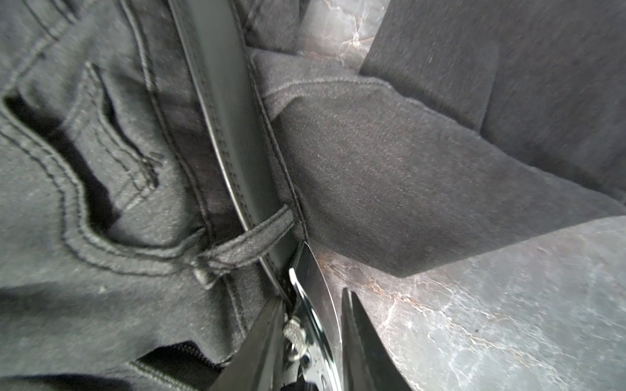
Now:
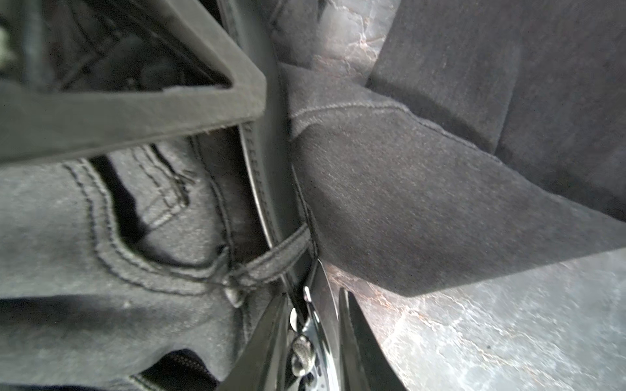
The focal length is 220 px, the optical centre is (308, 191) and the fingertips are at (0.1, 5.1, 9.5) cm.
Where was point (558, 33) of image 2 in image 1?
[533, 33]
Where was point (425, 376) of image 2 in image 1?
[417, 361]
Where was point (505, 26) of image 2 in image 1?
[486, 26]
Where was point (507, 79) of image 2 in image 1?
[488, 74]
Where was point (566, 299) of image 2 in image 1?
[546, 283]
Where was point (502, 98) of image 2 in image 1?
[484, 91]
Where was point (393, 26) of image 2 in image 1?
[383, 22]
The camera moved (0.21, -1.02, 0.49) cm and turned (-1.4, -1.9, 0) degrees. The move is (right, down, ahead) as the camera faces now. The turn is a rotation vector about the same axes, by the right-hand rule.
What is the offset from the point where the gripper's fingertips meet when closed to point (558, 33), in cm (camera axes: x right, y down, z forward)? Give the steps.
In image 1: (533, 33)
Lens distortion: small, but non-square pixels can throw off triangulation
Depth by eye ≈ 13.1 cm
Right of the camera ≈ 15.0 cm
Down from the camera ≈ -8.9 cm
Offset = (right, down, depth) - fingertips = (15.0, -8.9, 13.1) - (0.1, 5.1, 9.5) = (14.9, -14.0, 3.6) cm
Would closing now pinch that exact spot? no
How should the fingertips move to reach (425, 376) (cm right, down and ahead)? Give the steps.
In image 1: (417, 361)
Lens distortion: small
Corrected for the turn = (417, 361) rotated by (1.4, 1.9, 0) degrees = (424, 355)
Disparity in y = 355 - 376 = -21 px
Pixels from centre = 355 - 191 = 164 px
Depth = (focal length * move down - pixels from centre * move ahead) / disparity = (220 * (-1.02) - 164 * 0.49) / (-21) = (-224.4 - 80.36) / (-21) = -304.76 / (-21) = 14.5 cm
Right of the camera ≈ 7.7 cm
Down from the camera ≈ 11.4 cm
Offset = (right, down, depth) - fingertips = (7.7, 11.4, 14.5) - (0.1, 5.1, 9.5) = (7.6, 6.3, 5.0) cm
Would closing now pinch that exact spot? no
